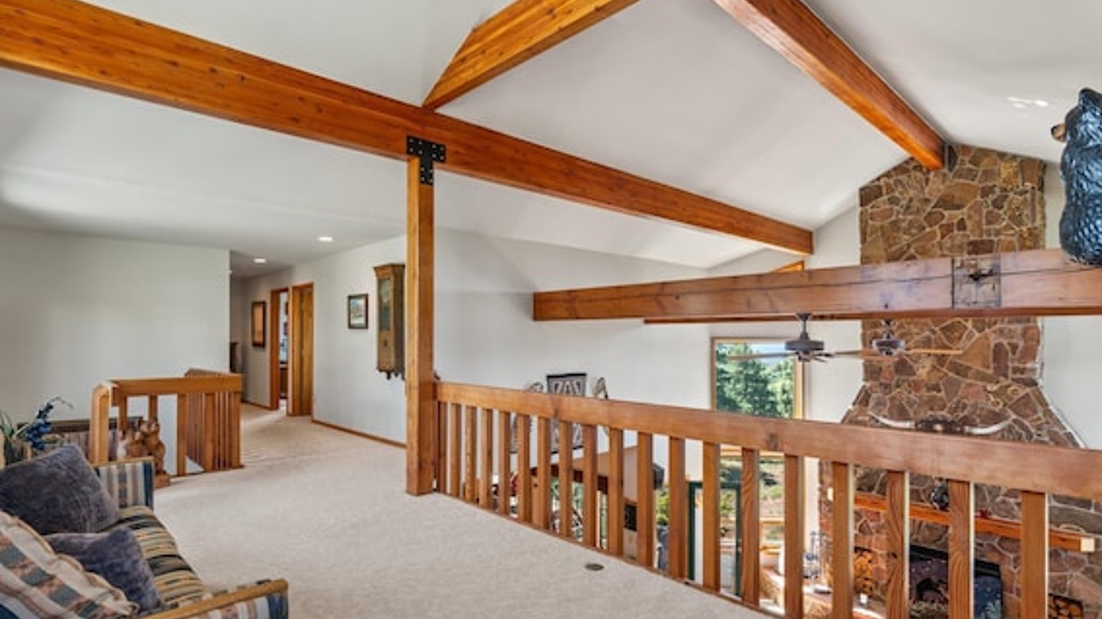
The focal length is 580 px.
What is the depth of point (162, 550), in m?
1.912
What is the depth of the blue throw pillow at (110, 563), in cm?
121.9
